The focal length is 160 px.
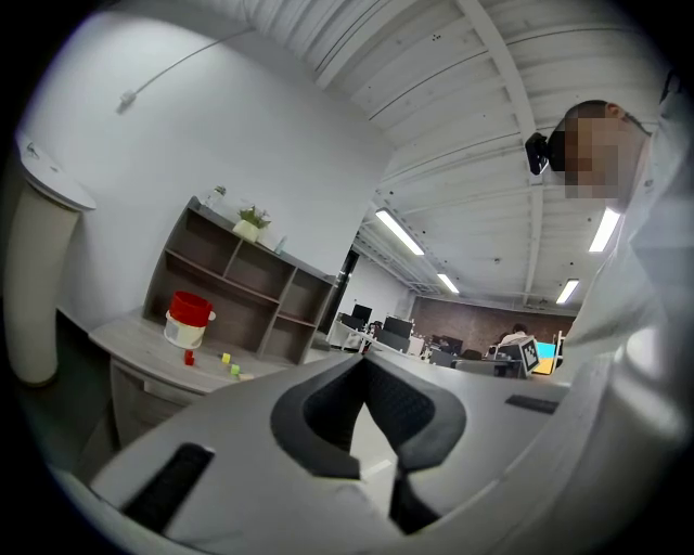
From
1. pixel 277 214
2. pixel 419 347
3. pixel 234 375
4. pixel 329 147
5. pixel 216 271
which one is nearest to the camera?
pixel 234 375

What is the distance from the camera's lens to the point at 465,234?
85.88 inches

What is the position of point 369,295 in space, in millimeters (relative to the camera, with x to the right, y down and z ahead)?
(383, 608, 4475)

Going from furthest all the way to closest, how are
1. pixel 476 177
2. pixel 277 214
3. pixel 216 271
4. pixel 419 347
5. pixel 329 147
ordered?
1. pixel 419 347
2. pixel 476 177
3. pixel 329 147
4. pixel 277 214
5. pixel 216 271

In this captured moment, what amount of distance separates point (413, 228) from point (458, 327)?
3148 mm

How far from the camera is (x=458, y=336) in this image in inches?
148.77

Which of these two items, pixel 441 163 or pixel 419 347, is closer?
pixel 441 163

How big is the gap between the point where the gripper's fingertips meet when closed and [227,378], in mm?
708

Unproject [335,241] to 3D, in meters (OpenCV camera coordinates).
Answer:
(-0.137, -0.224, 1.109)

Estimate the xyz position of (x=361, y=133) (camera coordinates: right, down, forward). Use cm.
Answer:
(5.4, -123.8, 118.2)

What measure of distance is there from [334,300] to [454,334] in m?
3.376

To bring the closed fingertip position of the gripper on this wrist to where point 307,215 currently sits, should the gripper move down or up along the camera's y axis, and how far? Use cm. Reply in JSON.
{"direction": "up", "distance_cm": 42.5}

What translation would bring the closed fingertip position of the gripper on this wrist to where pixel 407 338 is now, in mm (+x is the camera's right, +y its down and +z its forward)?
(823, 999, 2345)

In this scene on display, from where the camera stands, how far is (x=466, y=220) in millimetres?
1937

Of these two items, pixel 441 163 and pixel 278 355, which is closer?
pixel 278 355

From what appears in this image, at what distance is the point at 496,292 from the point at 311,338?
423.8 cm

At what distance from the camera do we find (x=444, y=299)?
4.518 meters

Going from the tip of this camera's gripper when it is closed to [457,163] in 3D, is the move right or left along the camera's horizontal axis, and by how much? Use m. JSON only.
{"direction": "right", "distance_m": 1.034}

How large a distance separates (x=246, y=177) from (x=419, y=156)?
1.643m

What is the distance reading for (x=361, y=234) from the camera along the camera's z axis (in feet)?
10.974

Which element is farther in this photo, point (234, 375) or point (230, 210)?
point (230, 210)

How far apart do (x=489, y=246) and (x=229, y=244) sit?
10.185 feet

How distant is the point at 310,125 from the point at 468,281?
4003 mm

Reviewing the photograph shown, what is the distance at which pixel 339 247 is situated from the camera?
1134 mm

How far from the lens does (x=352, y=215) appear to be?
1.182 m

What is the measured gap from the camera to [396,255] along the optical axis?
3.569 meters

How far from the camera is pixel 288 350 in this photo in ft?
3.101
